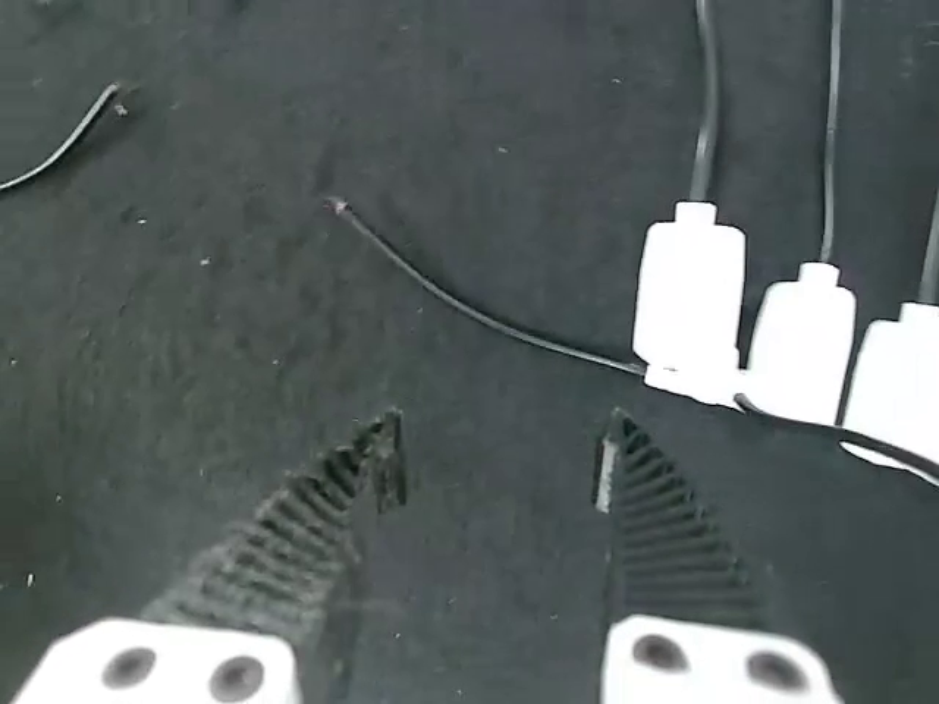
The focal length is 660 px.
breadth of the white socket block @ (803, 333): 3.5 cm
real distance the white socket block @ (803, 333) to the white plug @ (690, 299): 4.4 cm
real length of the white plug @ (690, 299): 6.9 cm
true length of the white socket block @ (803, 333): 5.7 cm
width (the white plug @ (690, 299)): 3.6 cm
